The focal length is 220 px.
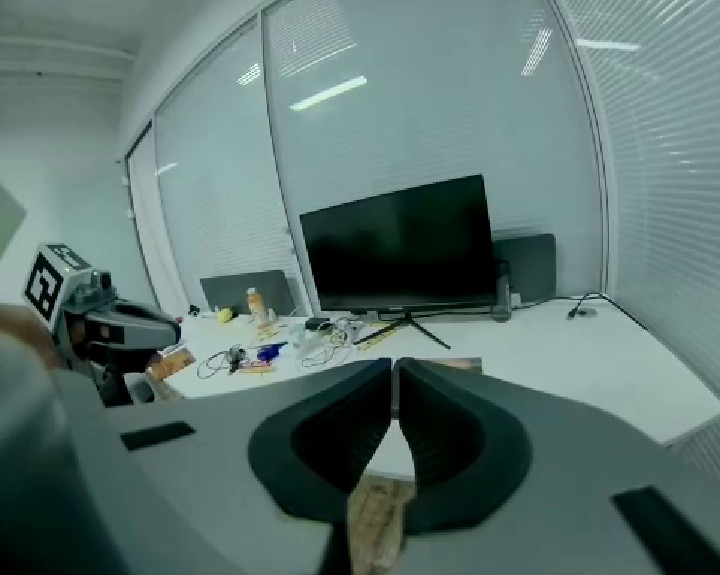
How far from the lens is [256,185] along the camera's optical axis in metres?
0.988

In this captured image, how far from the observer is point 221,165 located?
3.421 feet

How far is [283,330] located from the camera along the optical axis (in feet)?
3.247

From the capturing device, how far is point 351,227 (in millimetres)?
690

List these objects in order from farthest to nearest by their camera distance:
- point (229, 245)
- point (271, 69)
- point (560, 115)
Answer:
1. point (229, 245)
2. point (271, 69)
3. point (560, 115)

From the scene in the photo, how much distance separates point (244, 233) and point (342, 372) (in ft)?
4.015

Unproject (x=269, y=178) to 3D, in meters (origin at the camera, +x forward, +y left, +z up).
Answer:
(0.942, 0.426, 0.481)

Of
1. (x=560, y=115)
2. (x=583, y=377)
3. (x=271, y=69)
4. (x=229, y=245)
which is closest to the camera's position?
(x=583, y=377)

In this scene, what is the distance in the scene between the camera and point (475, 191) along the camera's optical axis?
1.599 ft

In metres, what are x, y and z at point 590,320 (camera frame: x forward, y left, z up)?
(0.466, -0.671, -0.127)

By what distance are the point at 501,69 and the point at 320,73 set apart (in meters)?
0.702

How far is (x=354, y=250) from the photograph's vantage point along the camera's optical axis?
2.334ft

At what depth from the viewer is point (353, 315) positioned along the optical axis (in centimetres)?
95.5

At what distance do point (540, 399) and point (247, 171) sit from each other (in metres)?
1.262

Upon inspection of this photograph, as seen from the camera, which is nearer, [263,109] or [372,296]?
[372,296]

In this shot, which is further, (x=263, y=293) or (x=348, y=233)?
(x=263, y=293)

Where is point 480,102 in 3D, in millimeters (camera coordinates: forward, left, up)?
(523, -379, 608)

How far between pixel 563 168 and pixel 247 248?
1.429 metres

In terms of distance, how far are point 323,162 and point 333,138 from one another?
10.4cm

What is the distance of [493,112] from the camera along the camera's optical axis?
0.519 metres

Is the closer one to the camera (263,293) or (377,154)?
(377,154)

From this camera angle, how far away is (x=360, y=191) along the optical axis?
805 mm

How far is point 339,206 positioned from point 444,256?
358 mm
